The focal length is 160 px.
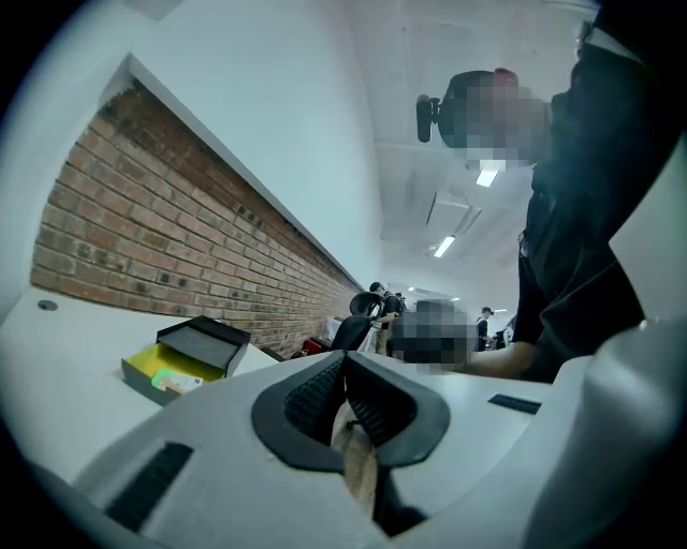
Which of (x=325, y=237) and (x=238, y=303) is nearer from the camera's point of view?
(x=238, y=303)

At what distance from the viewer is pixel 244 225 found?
752mm

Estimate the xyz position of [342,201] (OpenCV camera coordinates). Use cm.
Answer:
(-1.1, -66.7, 147.6)

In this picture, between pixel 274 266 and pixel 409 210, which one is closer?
pixel 274 266

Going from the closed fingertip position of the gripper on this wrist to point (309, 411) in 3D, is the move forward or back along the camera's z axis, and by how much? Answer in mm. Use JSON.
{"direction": "back", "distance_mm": 46}

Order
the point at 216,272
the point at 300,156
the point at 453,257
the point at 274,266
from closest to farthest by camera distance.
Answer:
the point at 216,272 < the point at 300,156 < the point at 274,266 < the point at 453,257

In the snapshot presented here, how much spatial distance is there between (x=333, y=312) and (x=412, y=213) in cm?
260.3

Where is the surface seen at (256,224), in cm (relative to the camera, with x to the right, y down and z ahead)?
(-49.1, -25.7, 82.0)

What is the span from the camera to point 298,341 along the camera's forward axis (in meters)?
1.523

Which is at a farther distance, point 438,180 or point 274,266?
point 438,180

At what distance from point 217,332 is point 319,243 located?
3.222 feet

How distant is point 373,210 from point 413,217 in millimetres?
1224

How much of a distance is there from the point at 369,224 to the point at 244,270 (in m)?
2.247

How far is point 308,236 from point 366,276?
2210 mm

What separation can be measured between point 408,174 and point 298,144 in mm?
2187

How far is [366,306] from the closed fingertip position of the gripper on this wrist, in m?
0.905

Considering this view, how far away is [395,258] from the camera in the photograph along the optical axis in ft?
17.174

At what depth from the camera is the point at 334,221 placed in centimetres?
140.4

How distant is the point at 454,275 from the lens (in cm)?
431.4

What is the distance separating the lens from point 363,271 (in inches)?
115.68

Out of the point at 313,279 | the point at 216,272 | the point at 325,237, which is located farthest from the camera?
the point at 313,279

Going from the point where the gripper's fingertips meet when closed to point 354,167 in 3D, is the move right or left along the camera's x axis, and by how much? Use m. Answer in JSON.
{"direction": "right", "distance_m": 0.105}

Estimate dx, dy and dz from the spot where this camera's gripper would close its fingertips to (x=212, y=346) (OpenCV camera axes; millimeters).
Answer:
(-377, 161, 244)

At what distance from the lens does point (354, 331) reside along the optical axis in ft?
2.691

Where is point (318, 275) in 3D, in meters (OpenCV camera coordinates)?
(-0.267, 0.047, 1.654)

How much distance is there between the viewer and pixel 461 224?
2.518 metres

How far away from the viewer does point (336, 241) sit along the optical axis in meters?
1.537
